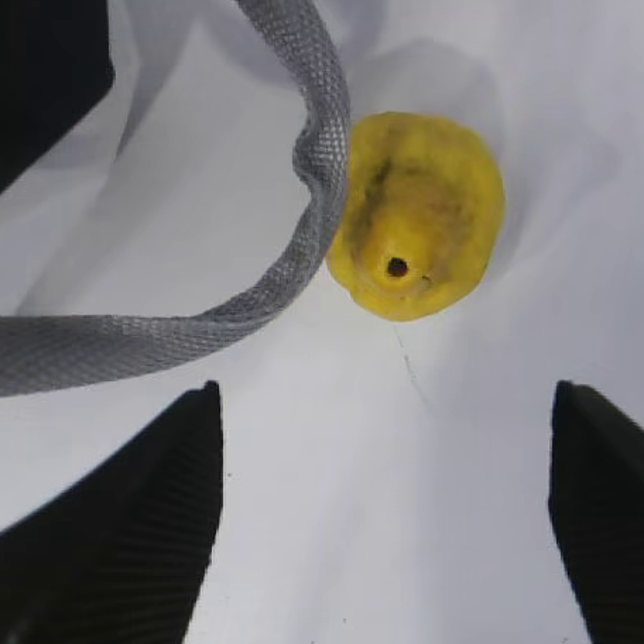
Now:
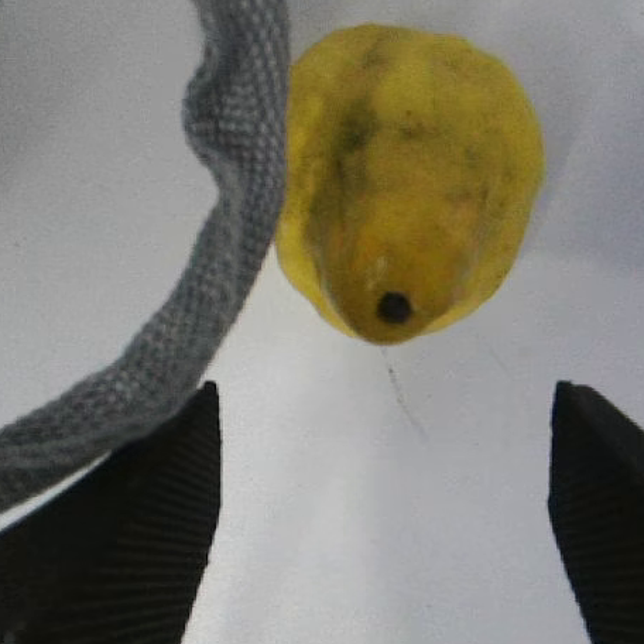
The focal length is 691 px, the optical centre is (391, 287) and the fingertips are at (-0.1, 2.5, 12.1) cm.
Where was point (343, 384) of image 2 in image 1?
[371, 365]
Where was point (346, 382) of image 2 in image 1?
[373, 363]
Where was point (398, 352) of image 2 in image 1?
[408, 330]
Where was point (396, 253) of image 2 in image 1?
[399, 235]
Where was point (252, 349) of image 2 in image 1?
[307, 333]
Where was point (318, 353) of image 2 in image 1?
[351, 338]
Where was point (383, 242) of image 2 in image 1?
[392, 229]
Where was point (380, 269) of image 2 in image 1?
[389, 243]
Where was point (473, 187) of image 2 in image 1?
[450, 203]
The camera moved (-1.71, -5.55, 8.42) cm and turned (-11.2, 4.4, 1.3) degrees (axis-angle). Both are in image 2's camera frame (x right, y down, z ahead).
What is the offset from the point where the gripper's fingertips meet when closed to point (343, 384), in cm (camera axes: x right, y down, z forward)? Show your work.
Same point in image 1: (371, 365)
Lens distortion: small
Without the rotation = (371, 365) rotated by (11.2, -4.4, -1.3) degrees = (318, 231)
Shift in y = 231 - 384 = -153 px
Pixels from centre = 231 - 287 = -56 px
Depth = (focal length · move down - pixels from centre · move ahead) / shift = (691 · (-5.55) - (-56) · 8.42) / (-153) = (-3835.05 - (-471.52)) / (-153) = -3363.53 / (-153) = 22.0 cm
Right of the camera = (x - centre x) · depth / focal length = (343 - 391) · 22.0 / 691 = -1.5 cm
Down from the camera = (y - centre y) · depth / focal length = (384 - 287) · 22.0 / 691 = 3.1 cm
From the fingertips = (right, down, depth) - fingertips = (-1.5, 3.1, 22.0) - (-0.1, 2.5, 12.1) = (-1.4, 0.6, 9.9) cm
Between the fingers? no
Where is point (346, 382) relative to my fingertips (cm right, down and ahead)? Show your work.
Same point in image 1: (373, 363)
Lens distortion: small
Without the rotation = (373, 363) rotated by (11.2, -4.4, -1.3) degrees = (320, 228)
Shift in y = 228 - 382 = -154 px
Pixels from centre = 228 - 287 = -59 px
Depth = (focal length · move down - pixels from centre · move ahead) / shift = (691 · (-5.55) - (-59) · 8.42) / (-154) = (-3835.05 - (-496.78)) / (-154) = -3338.27 / (-154) = 21.7 cm
Right of the camera = (x - centre x) · depth / focal length = (346 - 391) · 21.7 / 691 = -1.4 cm
Down from the camera = (y - centre y) · depth / focal length = (382 - 287) · 21.7 / 691 = 3.0 cm
From the fingertips = (right, down, depth) - fingertips = (-1.4, 3.0, 21.7) - (-0.1, 2.5, 12.1) = (-1.3, 0.5, 9.6) cm
Between the fingers? no
